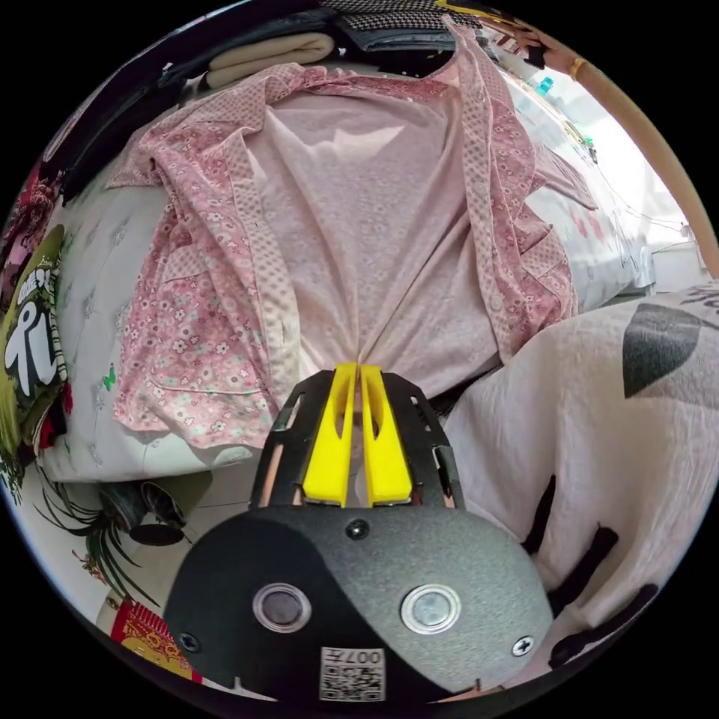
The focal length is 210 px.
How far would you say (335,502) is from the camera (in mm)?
60

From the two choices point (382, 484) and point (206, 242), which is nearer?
point (382, 484)

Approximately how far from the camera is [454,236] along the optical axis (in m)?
0.188

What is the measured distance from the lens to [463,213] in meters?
0.189

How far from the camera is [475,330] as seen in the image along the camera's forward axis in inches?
8.88

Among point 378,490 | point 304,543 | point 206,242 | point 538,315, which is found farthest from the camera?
point 538,315

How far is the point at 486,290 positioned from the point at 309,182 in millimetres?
223

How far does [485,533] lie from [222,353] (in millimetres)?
235

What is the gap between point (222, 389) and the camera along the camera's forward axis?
7.25 inches

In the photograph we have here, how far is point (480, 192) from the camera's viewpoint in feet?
0.601

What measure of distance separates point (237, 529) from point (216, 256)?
210mm

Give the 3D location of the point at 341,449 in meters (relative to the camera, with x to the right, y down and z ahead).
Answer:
(-0.008, 0.031, 0.075)

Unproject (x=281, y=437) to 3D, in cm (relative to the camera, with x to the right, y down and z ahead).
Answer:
(-3.1, 2.8, 7.6)

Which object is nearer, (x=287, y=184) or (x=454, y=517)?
(x=454, y=517)

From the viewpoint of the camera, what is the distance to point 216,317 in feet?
0.593

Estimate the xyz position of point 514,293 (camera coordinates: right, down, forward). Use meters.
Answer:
(0.187, -0.090, 0.211)

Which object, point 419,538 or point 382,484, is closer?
point 419,538

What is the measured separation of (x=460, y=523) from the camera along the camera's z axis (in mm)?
45

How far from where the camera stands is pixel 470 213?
186 millimetres

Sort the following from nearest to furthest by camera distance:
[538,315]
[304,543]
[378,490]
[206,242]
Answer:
1. [304,543]
2. [378,490]
3. [206,242]
4. [538,315]

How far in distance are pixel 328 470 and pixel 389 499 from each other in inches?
0.90

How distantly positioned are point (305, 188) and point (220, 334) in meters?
0.168

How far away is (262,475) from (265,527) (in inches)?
0.86
